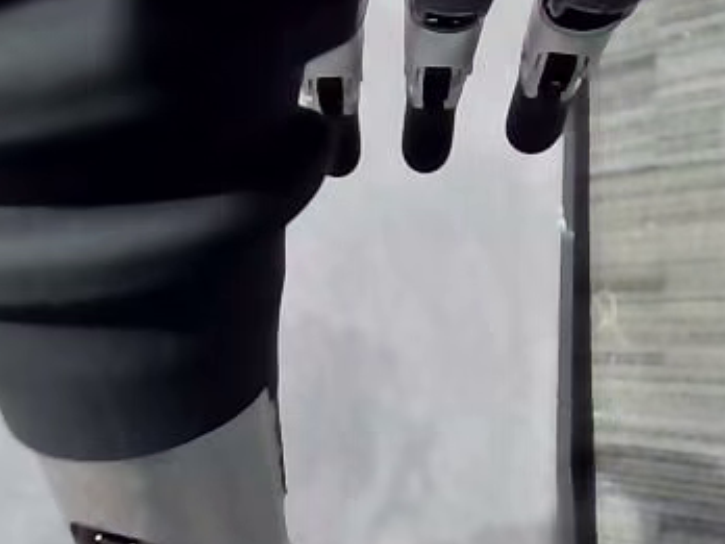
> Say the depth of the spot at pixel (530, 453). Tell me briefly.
The spot at pixel (530, 453) appears at a camera distance of 59.2 cm.
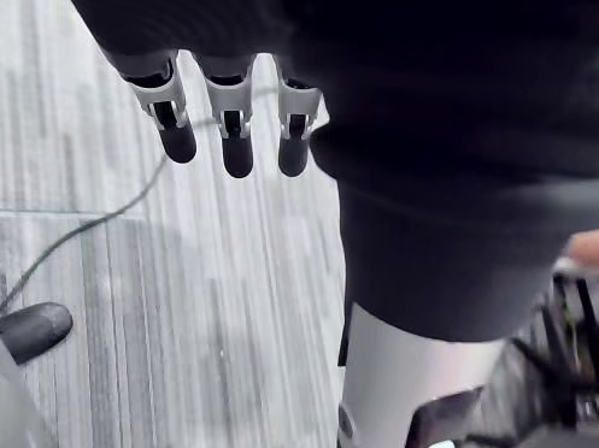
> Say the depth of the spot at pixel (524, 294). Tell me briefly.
The spot at pixel (524, 294) appears at a camera distance of 7.9 cm.
